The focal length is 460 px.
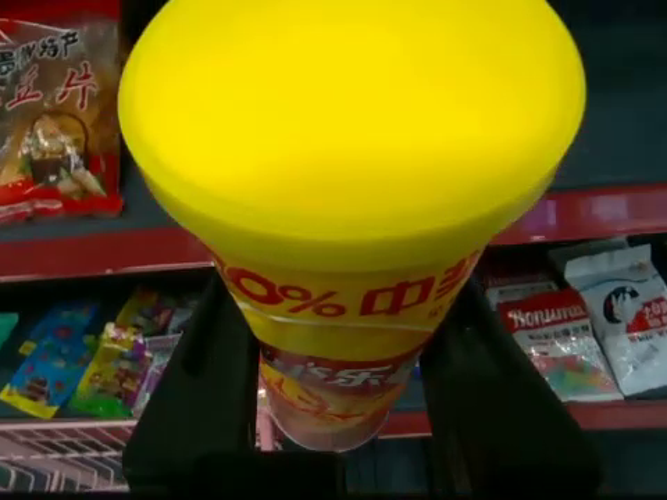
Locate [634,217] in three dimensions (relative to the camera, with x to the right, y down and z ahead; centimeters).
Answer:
(23.8, -2.6, 38.0)

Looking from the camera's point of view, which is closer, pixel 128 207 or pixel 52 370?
pixel 128 207

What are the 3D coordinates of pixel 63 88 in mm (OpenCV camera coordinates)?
(-269, -161, 431)

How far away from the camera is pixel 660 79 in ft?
1.54

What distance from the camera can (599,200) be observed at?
37.6cm

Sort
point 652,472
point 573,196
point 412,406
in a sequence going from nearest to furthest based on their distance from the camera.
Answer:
point 573,196 → point 412,406 → point 652,472

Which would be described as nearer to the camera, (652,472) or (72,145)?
(72,145)

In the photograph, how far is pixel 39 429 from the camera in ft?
1.60

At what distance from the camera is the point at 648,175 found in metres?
0.38

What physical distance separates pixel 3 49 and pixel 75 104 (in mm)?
122

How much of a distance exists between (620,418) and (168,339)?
705mm

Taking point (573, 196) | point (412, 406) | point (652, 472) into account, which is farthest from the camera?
point (652, 472)

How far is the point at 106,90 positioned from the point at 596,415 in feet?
2.51

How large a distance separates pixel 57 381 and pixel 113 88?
1.790ft

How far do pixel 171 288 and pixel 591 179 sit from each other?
727 mm

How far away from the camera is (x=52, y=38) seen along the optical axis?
1.477 feet

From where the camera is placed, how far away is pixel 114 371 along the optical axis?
741mm

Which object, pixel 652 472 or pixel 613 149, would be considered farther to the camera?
pixel 652 472

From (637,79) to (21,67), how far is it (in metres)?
0.62

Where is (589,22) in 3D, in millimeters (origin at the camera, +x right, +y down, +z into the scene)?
(291, -259, 544)

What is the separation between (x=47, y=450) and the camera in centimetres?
54.2

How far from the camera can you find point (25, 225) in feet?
1.39

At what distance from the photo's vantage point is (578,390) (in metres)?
0.67
